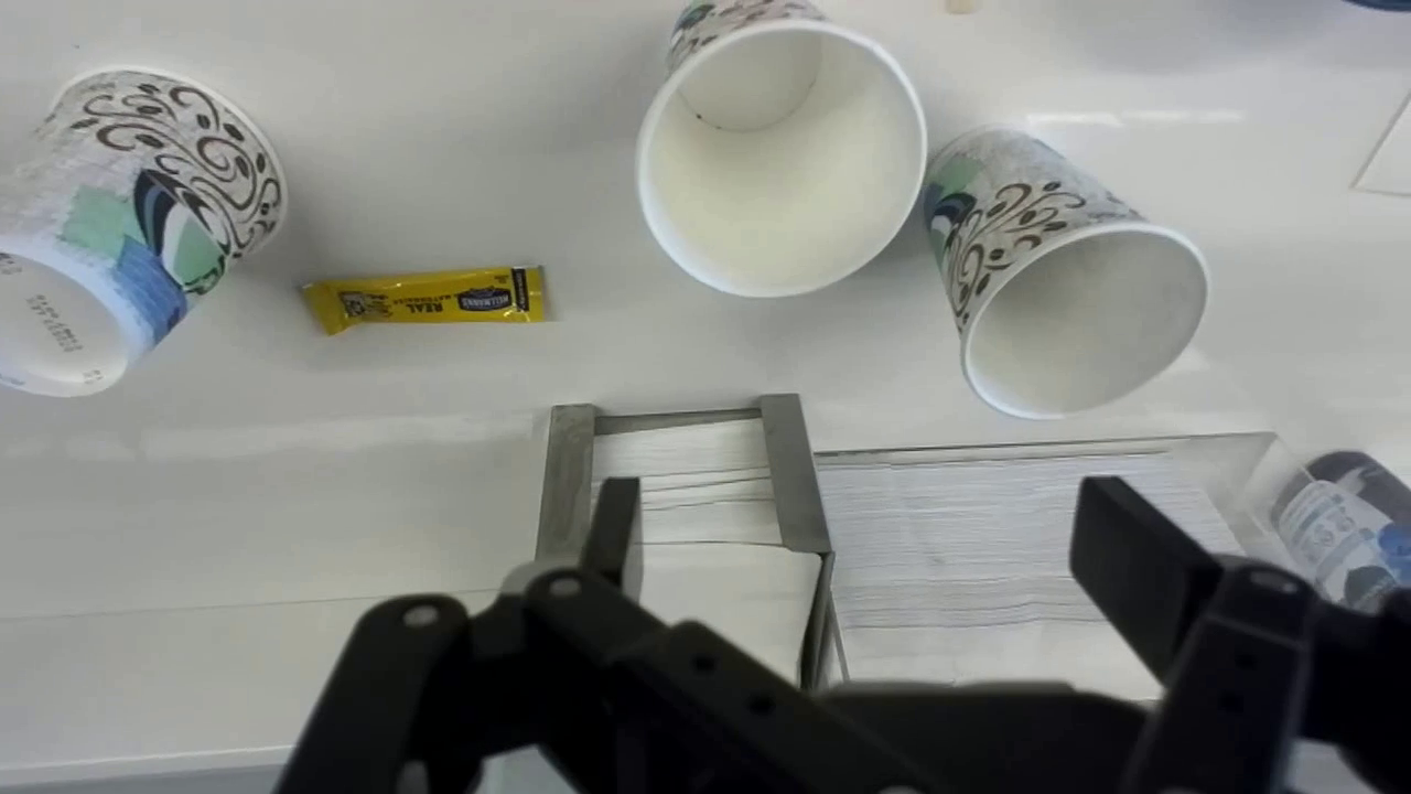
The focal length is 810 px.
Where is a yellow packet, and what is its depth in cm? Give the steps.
Pixel: (458, 296)
Edge pixels: (310, 308), (542, 293)
Size in pixels = sqrt((542 - 310)**2 + (308 - 293)**2) = 232 px
Actual size ~ 11.3 cm
Distance = focal length * actual size / size in pixels = 810 * 11.3 / 232 = 39.5 cm
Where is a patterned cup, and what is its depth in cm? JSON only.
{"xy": [1075, 279], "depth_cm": 35.6}
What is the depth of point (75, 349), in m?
0.282
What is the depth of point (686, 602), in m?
0.427
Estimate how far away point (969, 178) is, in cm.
33.7
